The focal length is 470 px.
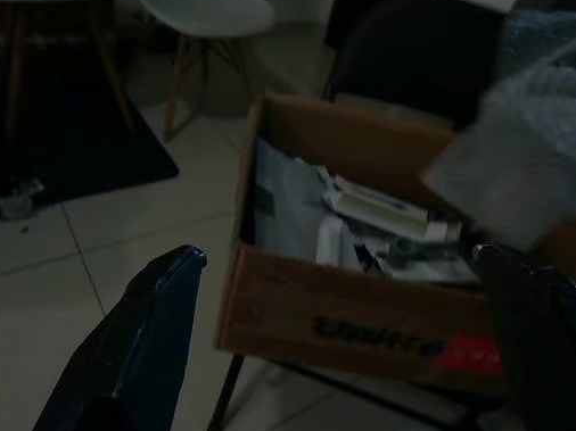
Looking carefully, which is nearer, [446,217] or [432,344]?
[432,344]

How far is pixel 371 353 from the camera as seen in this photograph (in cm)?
51.3

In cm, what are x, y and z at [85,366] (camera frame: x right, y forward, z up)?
(-3.1, 7.3, -2.3)

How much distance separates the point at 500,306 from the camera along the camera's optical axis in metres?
0.097

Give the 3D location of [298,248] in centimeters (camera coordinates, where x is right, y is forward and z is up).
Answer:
(1.5, 58.0, -4.0)

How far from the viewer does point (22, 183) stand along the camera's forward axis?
1.149 metres

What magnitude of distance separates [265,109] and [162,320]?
582 mm

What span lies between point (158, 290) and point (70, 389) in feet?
0.068

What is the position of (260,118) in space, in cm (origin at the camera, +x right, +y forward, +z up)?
(-3.7, 63.9, 13.3)

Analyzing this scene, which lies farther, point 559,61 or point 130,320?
point 559,61

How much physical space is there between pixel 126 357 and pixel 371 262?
533mm

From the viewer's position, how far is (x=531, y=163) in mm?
365

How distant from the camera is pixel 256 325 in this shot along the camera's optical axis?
0.501 m

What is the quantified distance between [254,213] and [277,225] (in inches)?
1.33

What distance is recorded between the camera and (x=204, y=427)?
2.900 ft

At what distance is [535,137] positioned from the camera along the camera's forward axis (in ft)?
1.143

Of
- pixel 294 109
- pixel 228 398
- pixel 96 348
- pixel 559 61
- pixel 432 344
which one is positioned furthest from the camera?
pixel 228 398

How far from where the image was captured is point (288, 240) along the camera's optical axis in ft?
1.906

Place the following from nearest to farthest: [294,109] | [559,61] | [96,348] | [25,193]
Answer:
[96,348]
[559,61]
[294,109]
[25,193]

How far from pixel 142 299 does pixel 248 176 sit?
0.491 meters

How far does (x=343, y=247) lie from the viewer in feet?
1.919

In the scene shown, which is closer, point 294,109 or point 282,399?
point 294,109

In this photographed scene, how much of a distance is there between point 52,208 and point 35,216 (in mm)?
44
